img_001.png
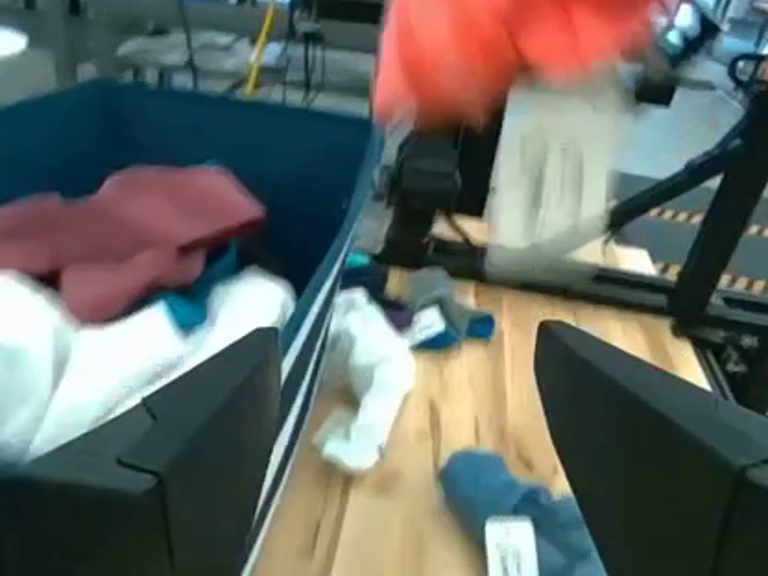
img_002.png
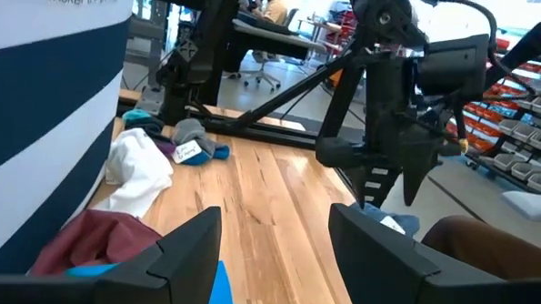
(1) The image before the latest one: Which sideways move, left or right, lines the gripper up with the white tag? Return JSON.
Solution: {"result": "right"}
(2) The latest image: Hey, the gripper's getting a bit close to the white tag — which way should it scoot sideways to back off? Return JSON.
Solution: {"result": "right"}
